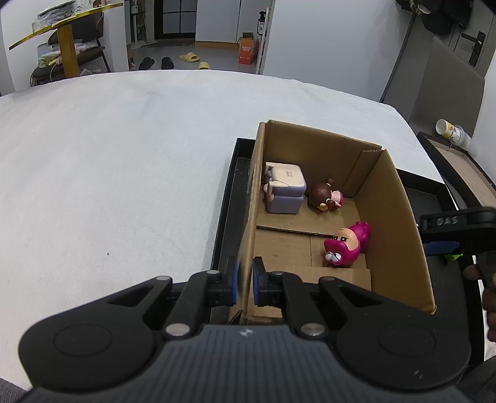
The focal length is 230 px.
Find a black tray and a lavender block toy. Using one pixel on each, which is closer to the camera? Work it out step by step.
Black tray: at (427, 196), depth ≈ 33.5 cm
Lavender block toy: at (285, 186), depth ≈ 23.3 cm
Compare the depths: 23.3 < 33.5
Closer to the camera: lavender block toy
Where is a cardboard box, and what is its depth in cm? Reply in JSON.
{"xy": [393, 269], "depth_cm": 18.3}
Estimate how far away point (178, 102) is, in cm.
43.4
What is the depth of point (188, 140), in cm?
35.3
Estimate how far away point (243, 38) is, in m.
1.656
